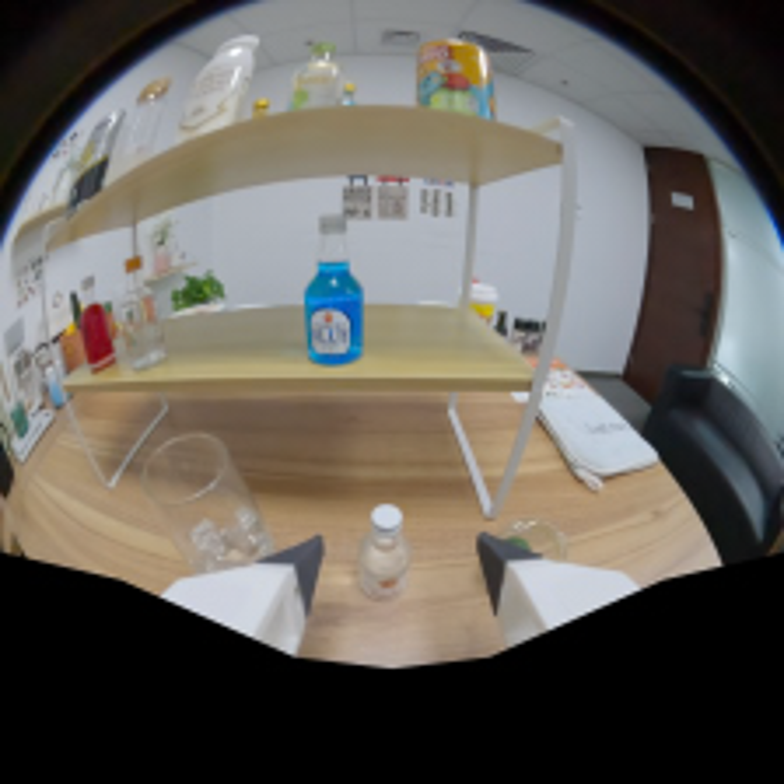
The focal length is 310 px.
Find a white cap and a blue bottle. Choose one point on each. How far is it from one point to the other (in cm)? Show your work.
White cap: at (386, 519), depth ≈ 16.8 cm
Blue bottle: at (334, 299), depth ≈ 18.3 cm
Offset in the image plane ≈ 13.7 cm
Depth offset = 18.3 - 16.8 = 1.5 cm
Total distance = √(offset in the image plane² + depth offset²) = √(13.7² + 1.5²) = 13.8 cm
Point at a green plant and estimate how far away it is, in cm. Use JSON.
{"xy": [204, 288], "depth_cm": 118.9}
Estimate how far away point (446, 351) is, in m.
0.237
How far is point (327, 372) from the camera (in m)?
0.196
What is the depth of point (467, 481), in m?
0.330
